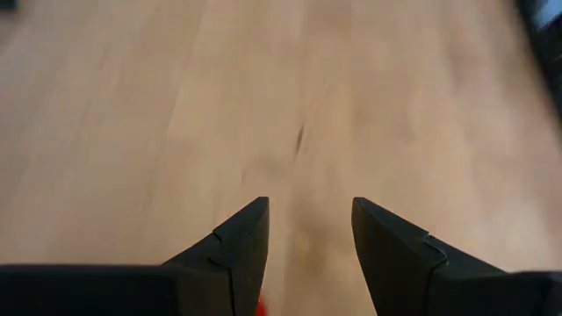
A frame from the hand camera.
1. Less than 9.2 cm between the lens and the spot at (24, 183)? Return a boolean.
False
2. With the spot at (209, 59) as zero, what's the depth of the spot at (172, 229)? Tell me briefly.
That's about -6.5 cm.
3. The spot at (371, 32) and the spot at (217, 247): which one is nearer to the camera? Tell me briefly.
I'd say the spot at (217, 247).
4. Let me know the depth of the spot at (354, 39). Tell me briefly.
27.6 cm.
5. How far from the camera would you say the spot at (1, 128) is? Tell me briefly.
About 19.5 cm.
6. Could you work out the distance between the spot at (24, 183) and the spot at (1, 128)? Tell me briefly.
I'd say 4.9 cm.
